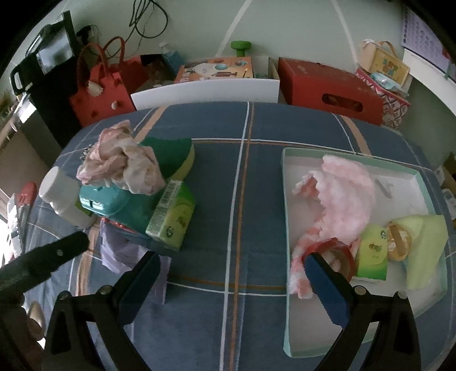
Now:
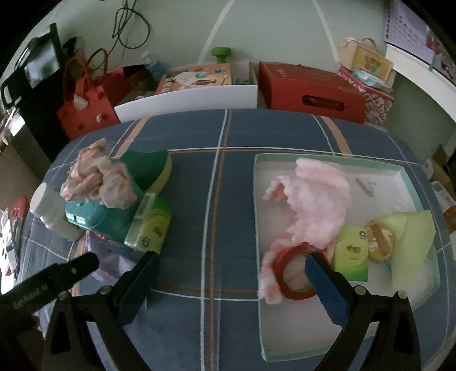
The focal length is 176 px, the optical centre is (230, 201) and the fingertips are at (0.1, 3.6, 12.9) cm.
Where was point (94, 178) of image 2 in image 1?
[118, 160]
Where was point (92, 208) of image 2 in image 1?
[112, 193]
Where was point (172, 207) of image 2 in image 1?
[196, 197]
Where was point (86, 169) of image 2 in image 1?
[108, 150]
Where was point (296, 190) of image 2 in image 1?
[328, 186]
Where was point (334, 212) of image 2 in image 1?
[361, 210]
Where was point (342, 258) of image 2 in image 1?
[365, 256]
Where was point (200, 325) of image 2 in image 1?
[222, 320]
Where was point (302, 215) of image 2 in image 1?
[331, 211]
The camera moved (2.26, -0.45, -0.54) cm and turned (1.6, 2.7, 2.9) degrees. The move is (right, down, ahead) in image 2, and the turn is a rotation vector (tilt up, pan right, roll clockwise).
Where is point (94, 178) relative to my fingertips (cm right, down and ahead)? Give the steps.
Same point in image 1: (118, 160)
Lens distortion: too large to triangulate
Depth by eye ≈ 11.8 cm
Right of the camera ≈ -11.8 cm
Down from the camera ≈ -2.0 cm
Offset = (right, down, depth) - fingertips = (-11.8, -2.0, 11.8) - (0.1, 3.6, 12.9) = (-11.9, -5.6, -1.1) cm
Would closing now pinch that exact spot? no
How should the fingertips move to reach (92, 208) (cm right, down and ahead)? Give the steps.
Same point in image 1: (112, 193)
Lens distortion: too large to triangulate
Depth by eye ≈ 13.0 cm
Right of the camera ≈ -13.3 cm
Down from the camera ≈ 0.7 cm
Offset = (right, down, depth) - fingertips = (-13.3, 0.7, 13.0) - (0.1, 3.6, 12.9) = (-13.4, -2.9, 0.1) cm
Would closing now pinch that exact spot? no
